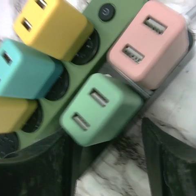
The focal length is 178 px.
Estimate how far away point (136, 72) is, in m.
0.098
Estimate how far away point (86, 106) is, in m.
0.101
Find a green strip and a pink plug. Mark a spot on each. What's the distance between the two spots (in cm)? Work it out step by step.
Green strip: at (85, 61), depth ≈ 15.6 cm
Pink plug: at (148, 42), depth ≈ 9.8 cm
Difference in the image plane ≈ 4.6 cm
Depth difference = 15.6 − 9.8 = 5.8 cm
Distance = √(difference in the image plane² + depth difference²) = √(4.6² + 5.8²) = 7.4 cm
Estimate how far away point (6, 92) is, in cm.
13.2
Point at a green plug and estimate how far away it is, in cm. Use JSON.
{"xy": [101, 109], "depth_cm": 9.7}
